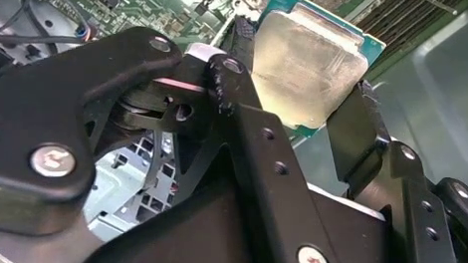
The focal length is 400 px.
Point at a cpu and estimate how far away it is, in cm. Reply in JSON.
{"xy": [306, 63], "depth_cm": 14.2}
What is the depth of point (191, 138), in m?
0.109
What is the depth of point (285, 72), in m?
0.144
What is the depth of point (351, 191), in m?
0.122
